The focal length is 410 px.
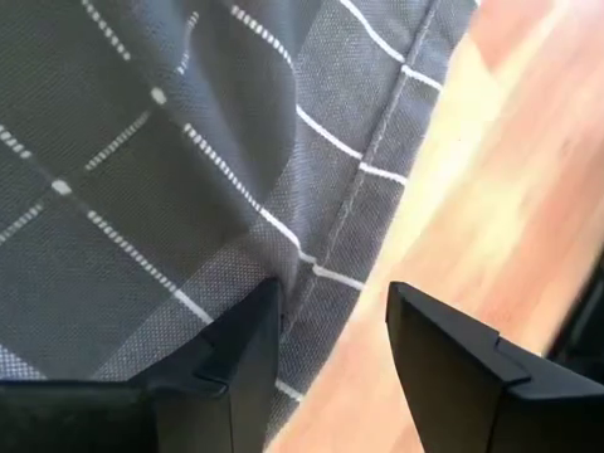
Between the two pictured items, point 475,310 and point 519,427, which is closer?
point 519,427

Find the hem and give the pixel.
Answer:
(361, 214)

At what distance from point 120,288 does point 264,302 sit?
3.6 cm

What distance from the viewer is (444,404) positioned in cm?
7.2

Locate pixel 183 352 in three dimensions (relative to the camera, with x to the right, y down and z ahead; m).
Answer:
(-0.020, 0.021, 0.066)

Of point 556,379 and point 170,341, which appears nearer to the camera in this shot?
point 556,379

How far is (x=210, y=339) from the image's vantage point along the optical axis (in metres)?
0.071

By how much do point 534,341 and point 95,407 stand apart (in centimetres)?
18.2

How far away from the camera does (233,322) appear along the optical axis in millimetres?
78

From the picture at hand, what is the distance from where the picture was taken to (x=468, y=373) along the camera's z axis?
0.063 meters

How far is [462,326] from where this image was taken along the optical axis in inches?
3.01

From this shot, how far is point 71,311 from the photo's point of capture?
91mm

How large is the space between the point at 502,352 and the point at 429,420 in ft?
0.072

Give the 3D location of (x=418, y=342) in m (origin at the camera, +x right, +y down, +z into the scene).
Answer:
(0.023, 0.023, 0.082)

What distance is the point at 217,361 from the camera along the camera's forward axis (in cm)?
6.3

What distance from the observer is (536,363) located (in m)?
0.064

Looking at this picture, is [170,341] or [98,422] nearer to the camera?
[98,422]

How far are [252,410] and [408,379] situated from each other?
0.035 meters
